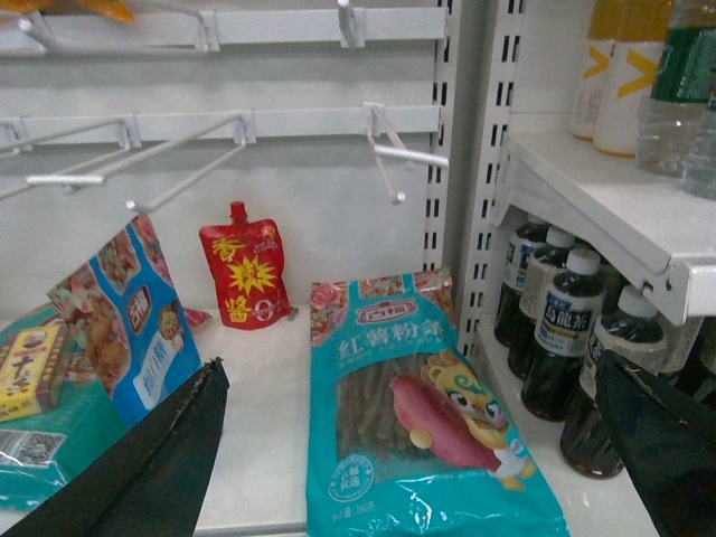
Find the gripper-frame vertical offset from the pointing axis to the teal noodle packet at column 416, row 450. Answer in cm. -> 25.2 cm down
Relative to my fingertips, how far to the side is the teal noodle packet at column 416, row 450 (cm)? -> 3.5 cm right
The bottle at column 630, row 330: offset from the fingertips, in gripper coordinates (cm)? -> 22.5 cm right, 16.9 cm down and 23.8 cm forward
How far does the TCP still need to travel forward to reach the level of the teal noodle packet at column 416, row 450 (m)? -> 0.180 m
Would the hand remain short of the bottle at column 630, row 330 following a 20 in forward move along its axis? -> No
